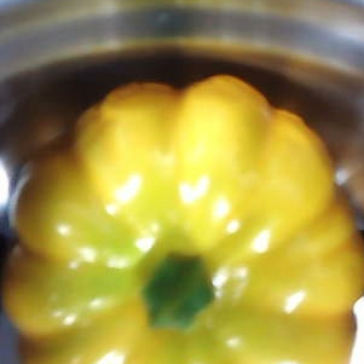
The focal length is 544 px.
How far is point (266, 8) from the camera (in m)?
0.124
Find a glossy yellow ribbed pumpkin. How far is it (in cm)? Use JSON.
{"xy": [185, 305], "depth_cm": 8.9}
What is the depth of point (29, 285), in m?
0.094
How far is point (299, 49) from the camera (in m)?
0.130
